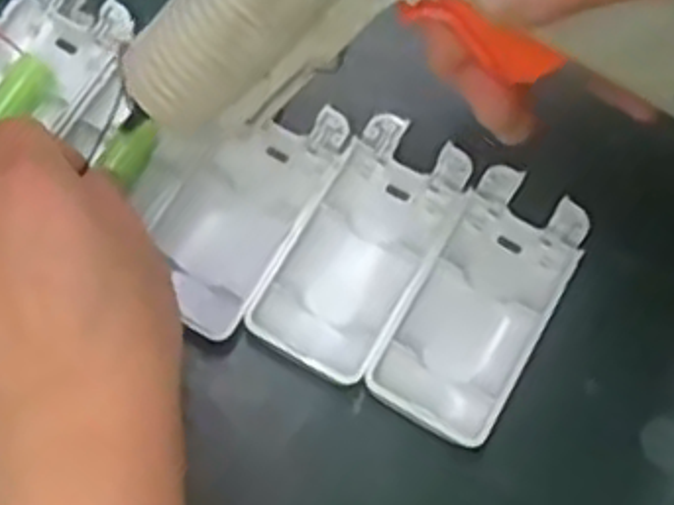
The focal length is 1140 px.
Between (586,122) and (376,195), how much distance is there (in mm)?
83

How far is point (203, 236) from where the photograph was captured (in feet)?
1.35

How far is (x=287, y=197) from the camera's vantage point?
0.41 metres

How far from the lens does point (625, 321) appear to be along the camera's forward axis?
1.363ft

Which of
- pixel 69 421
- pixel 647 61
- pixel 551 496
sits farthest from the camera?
pixel 551 496

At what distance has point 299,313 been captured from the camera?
1.326 feet

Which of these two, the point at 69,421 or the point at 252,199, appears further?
the point at 252,199

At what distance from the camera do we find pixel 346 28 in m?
0.34

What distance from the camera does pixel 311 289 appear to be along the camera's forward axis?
40.5 centimetres

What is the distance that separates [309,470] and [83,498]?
4.39 inches

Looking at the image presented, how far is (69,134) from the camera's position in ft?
1.35

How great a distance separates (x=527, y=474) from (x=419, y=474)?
1.46 inches

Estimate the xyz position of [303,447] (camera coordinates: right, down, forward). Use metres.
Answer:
(-0.011, 0.065, 0.386)

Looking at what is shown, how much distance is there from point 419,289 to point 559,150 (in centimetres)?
7.9

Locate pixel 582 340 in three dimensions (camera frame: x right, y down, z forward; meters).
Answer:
(0.086, 0.031, 0.409)

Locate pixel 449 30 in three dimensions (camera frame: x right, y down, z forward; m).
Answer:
(0.034, -0.067, 0.345)

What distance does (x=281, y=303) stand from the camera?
0.40 metres

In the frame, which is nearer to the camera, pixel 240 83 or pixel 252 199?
pixel 240 83

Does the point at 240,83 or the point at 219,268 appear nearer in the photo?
the point at 240,83

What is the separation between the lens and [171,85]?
36.0 cm

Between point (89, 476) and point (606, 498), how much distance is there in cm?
18.6

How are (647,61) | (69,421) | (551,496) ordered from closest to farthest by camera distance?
(69,421) → (647,61) → (551,496)

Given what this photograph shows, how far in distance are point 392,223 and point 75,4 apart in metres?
0.15
